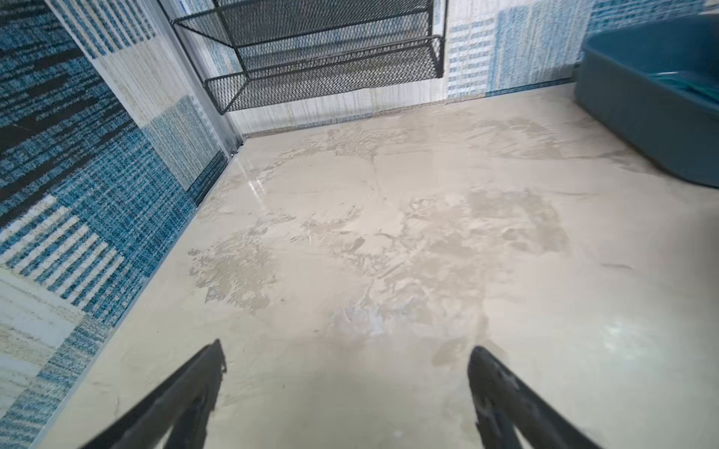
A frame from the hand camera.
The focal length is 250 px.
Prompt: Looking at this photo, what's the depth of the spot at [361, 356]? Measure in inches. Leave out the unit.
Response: 7.3

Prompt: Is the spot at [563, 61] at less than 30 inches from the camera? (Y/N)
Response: Y.

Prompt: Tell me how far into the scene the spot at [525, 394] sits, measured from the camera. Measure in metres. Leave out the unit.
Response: 0.067

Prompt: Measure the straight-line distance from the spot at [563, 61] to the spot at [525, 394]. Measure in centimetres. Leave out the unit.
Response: 54.1

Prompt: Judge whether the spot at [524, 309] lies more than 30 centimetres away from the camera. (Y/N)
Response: N.

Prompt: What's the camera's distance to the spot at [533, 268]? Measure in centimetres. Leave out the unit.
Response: 20.4

